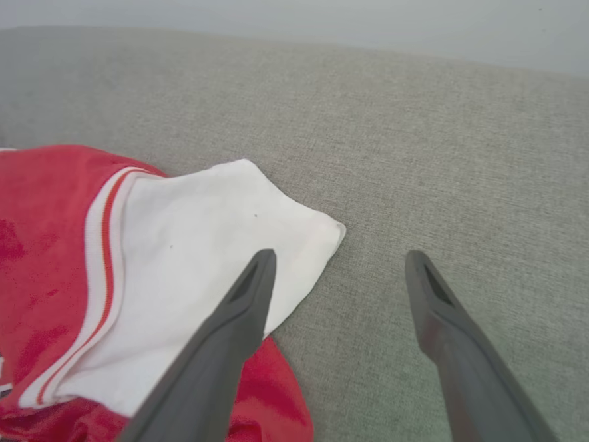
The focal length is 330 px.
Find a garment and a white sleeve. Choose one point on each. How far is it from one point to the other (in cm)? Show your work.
Garment: pixel (36, 221), depth ≈ 14.9 cm
White sleeve: pixel (201, 218), depth ≈ 16.4 cm
Gap in the image plane ≈ 7.3 cm
Depth gap = 16.4 − 14.9 = 1.5 cm
Distance = √(gap in the image plane² + depth gap²) = √(7.3² + 1.5²) = 7.5 cm
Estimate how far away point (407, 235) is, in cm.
18.0
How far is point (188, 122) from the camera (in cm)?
24.5
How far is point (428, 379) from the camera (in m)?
0.147
